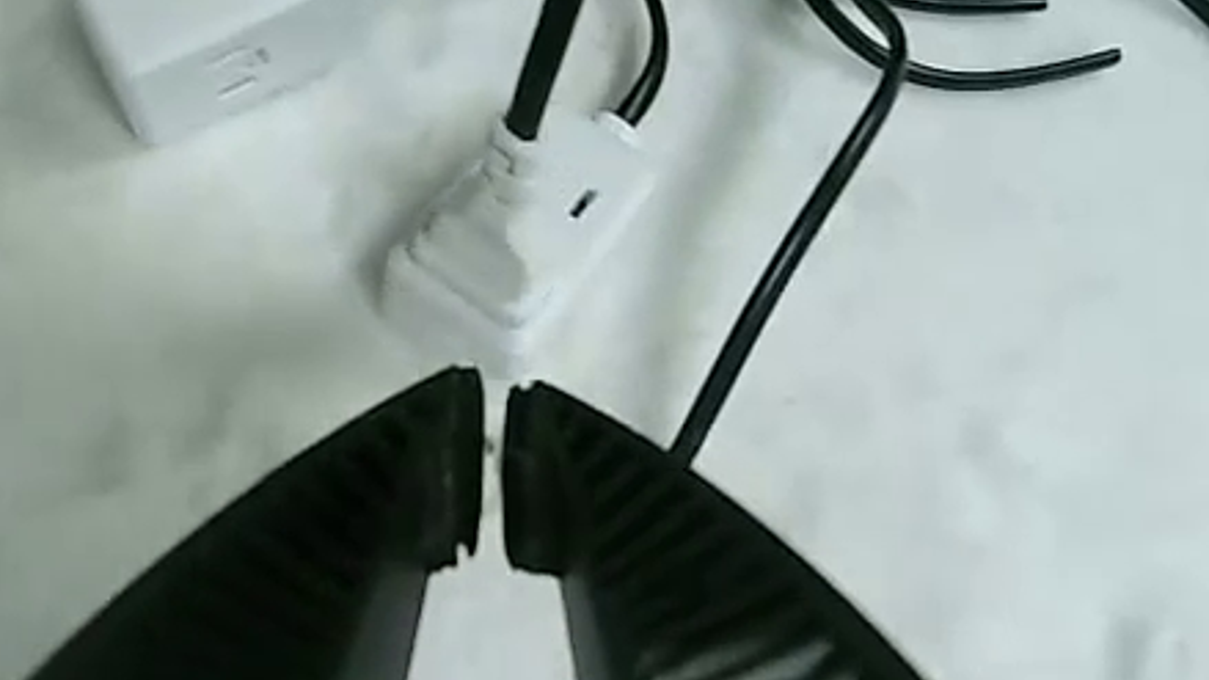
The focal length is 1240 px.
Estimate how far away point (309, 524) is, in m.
0.11
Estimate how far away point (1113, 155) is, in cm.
27.6
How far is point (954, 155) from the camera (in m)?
0.27
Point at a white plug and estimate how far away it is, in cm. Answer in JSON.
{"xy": [505, 249], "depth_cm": 20.5}
